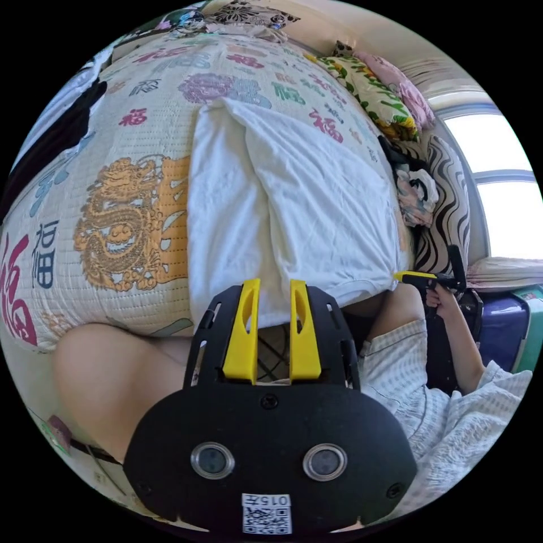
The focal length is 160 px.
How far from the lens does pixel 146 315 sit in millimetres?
147

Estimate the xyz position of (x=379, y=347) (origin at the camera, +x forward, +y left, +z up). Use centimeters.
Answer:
(31.3, -25.8, -17.2)

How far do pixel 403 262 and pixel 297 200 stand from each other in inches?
20.13

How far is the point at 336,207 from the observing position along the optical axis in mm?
264

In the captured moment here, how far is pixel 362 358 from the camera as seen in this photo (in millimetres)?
316

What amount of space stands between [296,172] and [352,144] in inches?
13.55

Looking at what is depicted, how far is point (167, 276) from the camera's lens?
0.151 m

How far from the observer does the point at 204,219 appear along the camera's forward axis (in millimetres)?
163

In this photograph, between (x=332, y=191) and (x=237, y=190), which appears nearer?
(x=237, y=190)

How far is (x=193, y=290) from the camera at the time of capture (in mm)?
156

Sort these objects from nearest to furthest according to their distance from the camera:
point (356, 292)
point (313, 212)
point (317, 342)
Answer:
point (317, 342) → point (313, 212) → point (356, 292)

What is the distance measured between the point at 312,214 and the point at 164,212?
0.658ft

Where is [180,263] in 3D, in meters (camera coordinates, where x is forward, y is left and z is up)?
(0.158, 0.103, 0.015)

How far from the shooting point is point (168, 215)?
0.150 metres

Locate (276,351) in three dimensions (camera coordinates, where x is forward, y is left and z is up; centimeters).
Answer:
(76.8, -1.6, -38.6)

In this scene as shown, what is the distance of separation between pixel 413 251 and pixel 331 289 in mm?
652

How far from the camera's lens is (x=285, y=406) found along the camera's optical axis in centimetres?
4.4

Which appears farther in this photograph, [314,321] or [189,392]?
[314,321]

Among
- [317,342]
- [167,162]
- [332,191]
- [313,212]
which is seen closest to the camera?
[317,342]

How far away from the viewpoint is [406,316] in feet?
1.178

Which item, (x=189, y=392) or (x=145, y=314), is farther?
(x=145, y=314)

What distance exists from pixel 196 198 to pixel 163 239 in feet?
0.196

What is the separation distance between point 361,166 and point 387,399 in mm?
553
